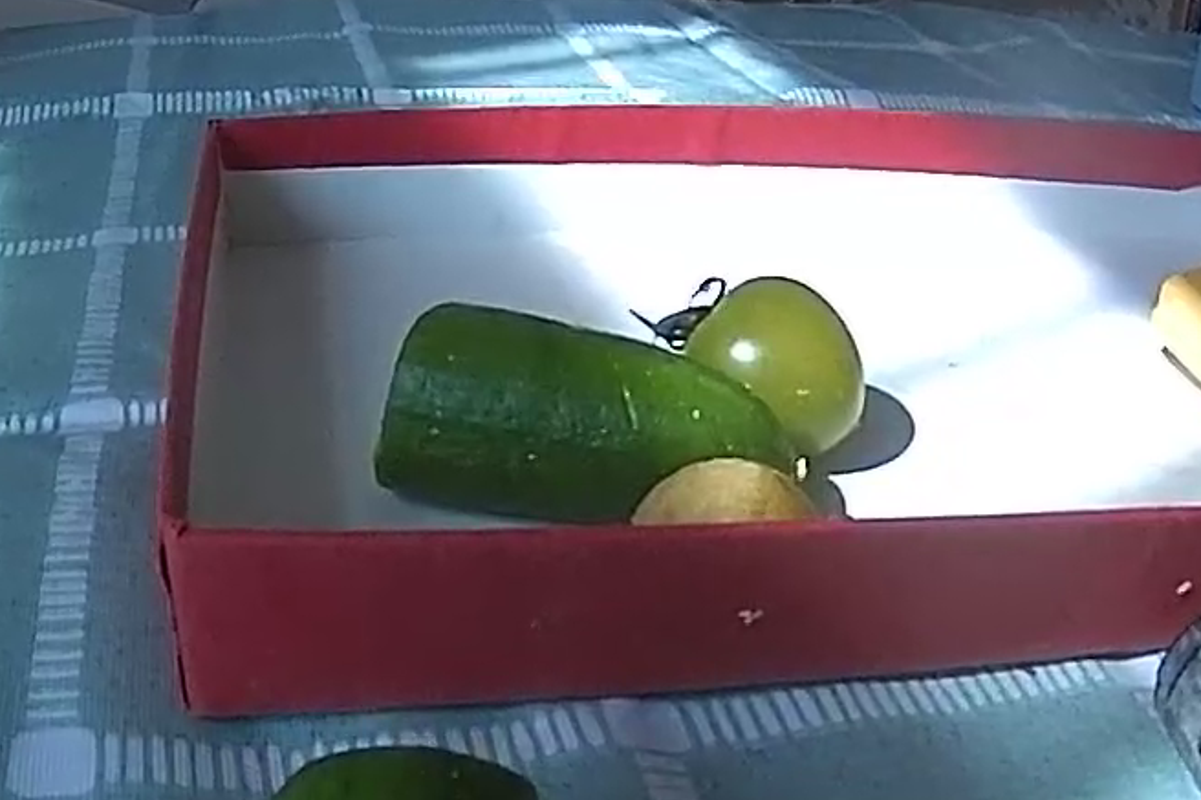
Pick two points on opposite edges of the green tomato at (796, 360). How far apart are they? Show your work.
True size ~ 3.4 cm
Endpoints: (722, 298), (861, 414)
Apparent size = sqrt((861 - 722)**2 + (414 - 298)**2) = 181 px
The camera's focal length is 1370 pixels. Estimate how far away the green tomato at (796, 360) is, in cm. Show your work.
Distance from the camera = focal length * true size / apparent size = 1370 * 3.4 / 181 = 25.7 cm
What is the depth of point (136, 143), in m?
0.424
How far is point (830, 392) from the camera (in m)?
0.243
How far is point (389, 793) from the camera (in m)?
0.139
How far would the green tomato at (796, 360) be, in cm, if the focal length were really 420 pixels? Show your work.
Distance from the camera = focal length * true size / apparent size = 420 * 3.4 / 181 = 7.9 cm
